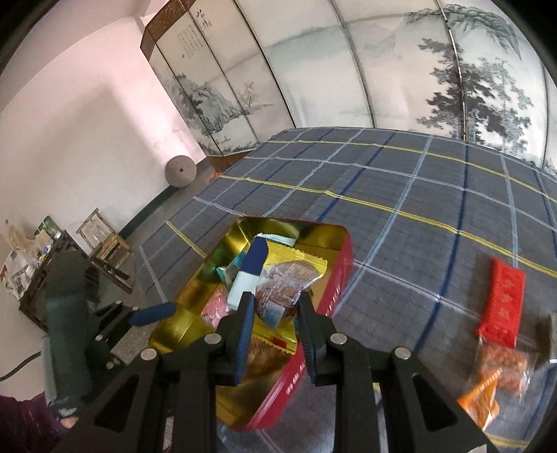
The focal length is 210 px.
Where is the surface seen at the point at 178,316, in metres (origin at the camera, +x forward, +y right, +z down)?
(0.258, -0.130, 0.103)

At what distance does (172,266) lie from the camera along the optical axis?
1.323ft

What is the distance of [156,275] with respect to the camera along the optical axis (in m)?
0.40

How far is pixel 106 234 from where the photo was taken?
6.596ft

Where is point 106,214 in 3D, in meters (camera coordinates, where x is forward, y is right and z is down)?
(2.294, -2.339, -0.369)

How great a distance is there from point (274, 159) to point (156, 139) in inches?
109.21

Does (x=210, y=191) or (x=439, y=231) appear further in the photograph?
(x=210, y=191)

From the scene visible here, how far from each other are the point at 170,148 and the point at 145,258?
2.83m

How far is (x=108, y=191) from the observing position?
2.22 metres

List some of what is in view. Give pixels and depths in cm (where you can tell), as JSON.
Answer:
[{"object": "red textured packet", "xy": [503, 300]}, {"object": "yellow packet", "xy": [282, 293], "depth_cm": 11.3}]

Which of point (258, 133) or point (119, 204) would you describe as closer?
point (258, 133)

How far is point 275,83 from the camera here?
1039 millimetres

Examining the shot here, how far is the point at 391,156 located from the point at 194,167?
117.50 inches

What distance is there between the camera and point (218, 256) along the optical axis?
307mm

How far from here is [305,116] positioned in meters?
1.12

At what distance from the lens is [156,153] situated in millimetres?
2523

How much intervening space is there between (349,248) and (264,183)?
32.3cm

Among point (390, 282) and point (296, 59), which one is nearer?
point (390, 282)
